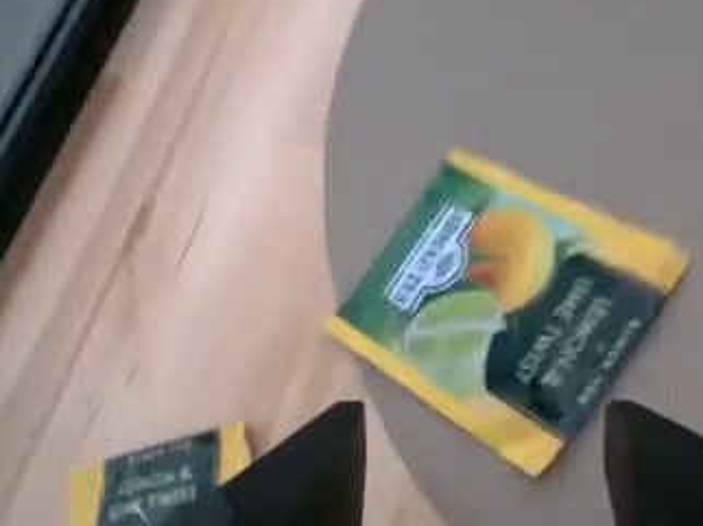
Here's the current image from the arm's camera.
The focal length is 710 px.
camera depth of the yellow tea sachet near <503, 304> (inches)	7.0
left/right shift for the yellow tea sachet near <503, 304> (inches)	right by 0.4
